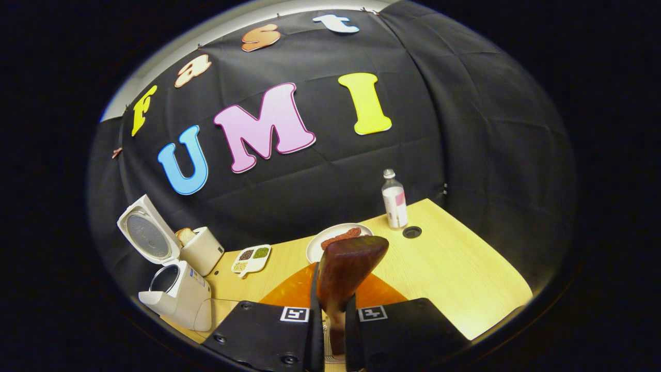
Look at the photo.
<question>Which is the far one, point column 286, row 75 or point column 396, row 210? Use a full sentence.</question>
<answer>Of point column 286, row 75 and point column 396, row 210, the more remote from the camera is point column 286, row 75.</answer>
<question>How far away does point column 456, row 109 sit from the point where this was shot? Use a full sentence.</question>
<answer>Point column 456, row 109 appears at a camera distance of 49.2 cm.</answer>
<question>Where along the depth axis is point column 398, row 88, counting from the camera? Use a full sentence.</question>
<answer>Point column 398, row 88 has a depth from the camera of 57.1 cm.</answer>
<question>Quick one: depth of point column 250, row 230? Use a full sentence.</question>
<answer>The range from the camera to point column 250, row 230 is 67.1 cm.</answer>
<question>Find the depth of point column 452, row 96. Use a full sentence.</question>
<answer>Looking through the camera, point column 452, row 96 is about 47.4 cm away.</answer>
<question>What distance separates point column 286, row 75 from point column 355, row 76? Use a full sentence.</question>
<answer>The direct distance between point column 286, row 75 and point column 355, row 76 works out to 28.3 cm.</answer>
